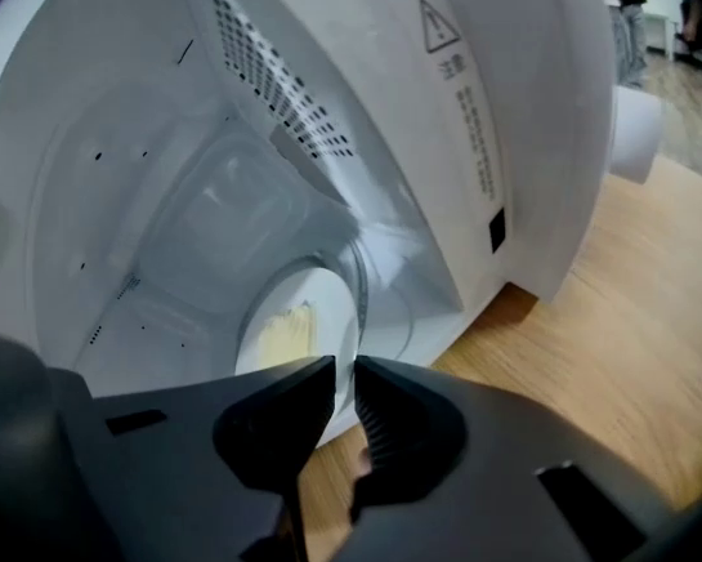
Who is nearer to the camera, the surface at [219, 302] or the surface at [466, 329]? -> surface at [466, 329]
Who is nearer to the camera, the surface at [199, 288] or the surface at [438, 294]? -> surface at [438, 294]
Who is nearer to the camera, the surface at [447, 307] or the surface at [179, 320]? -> surface at [447, 307]
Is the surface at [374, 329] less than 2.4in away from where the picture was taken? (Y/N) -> N
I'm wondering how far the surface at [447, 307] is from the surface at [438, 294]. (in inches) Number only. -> 0.4
